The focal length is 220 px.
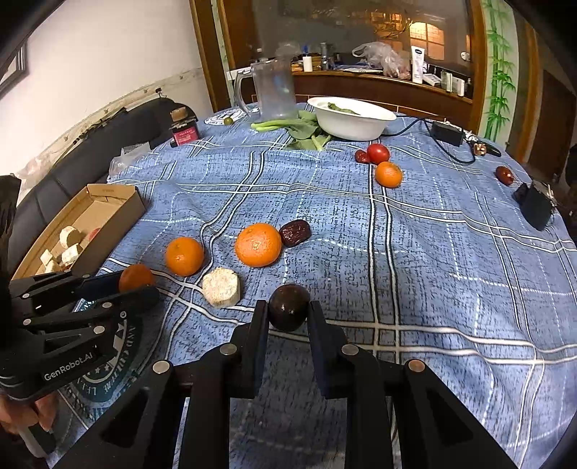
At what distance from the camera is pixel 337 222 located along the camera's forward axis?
196 millimetres

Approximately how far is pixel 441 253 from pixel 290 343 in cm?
14.9

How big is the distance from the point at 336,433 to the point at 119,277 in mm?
193

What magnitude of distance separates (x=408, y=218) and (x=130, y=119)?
53.02 inches

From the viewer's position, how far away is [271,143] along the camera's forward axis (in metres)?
0.338

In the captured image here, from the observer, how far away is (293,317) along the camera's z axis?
4.33 inches

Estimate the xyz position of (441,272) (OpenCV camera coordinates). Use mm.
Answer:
(116, 17, 133)

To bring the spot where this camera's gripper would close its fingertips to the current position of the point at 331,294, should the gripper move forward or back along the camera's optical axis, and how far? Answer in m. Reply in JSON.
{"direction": "forward", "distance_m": 0.019}

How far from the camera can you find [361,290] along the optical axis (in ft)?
0.476

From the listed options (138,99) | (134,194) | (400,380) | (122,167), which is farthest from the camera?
(138,99)

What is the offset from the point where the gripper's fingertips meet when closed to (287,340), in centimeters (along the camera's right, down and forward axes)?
(0.1, 2.1, 0.3)

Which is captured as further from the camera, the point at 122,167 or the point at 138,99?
the point at 138,99

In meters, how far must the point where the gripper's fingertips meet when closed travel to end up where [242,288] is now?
0.047

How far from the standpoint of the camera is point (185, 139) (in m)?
0.393

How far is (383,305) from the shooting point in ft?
0.446

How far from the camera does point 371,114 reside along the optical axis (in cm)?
32.5

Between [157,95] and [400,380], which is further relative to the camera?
[157,95]

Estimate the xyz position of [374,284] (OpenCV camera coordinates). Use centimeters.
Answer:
(6.3, 2.5, 14.6)

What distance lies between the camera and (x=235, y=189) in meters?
0.258

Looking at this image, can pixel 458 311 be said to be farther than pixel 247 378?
Yes

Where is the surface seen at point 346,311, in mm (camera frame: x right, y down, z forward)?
(41, 42, 139)

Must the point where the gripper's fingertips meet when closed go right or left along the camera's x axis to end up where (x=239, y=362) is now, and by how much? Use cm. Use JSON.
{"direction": "left", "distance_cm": 1.8}

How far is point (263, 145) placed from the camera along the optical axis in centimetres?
33.4

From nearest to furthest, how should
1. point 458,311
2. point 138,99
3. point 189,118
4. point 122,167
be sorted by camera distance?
point 458,311
point 189,118
point 122,167
point 138,99

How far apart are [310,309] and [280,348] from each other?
0.041 meters

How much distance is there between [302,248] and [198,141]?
0.335m

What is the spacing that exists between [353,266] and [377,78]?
84.5cm
